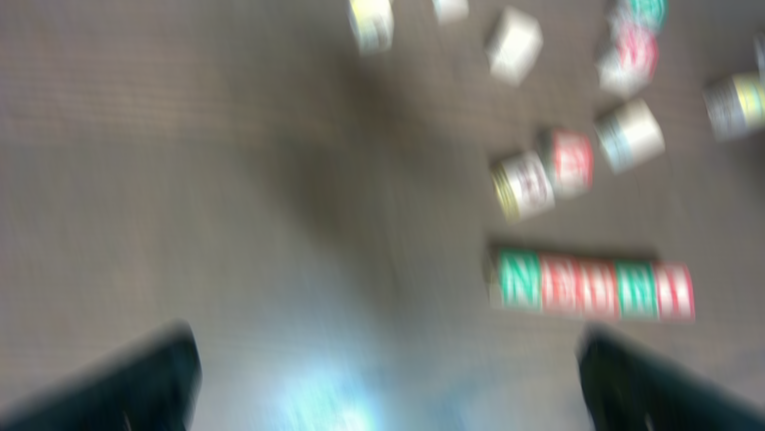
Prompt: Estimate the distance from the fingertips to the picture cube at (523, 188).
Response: 23.6 centimetres

